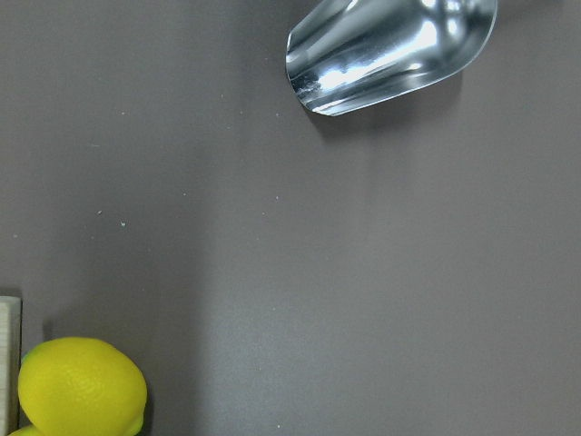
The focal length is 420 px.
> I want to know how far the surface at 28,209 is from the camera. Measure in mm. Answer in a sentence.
The surface at 28,209 has a depth from the camera of 317 mm.
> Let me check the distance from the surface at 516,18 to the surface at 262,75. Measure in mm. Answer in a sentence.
The surface at 516,18 and the surface at 262,75 are 207 mm apart.
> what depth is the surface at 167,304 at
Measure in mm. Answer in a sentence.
The depth of the surface at 167,304 is 326 mm.
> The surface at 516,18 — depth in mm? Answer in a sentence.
The camera is separated from the surface at 516,18 by 331 mm.
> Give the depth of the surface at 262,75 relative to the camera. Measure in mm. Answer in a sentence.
From the viewpoint of this photo, the surface at 262,75 is 322 mm away.
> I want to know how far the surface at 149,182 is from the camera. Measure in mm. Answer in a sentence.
Along the camera's viewing axis, the surface at 149,182 is 321 mm out.
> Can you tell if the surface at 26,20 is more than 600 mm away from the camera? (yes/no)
No.
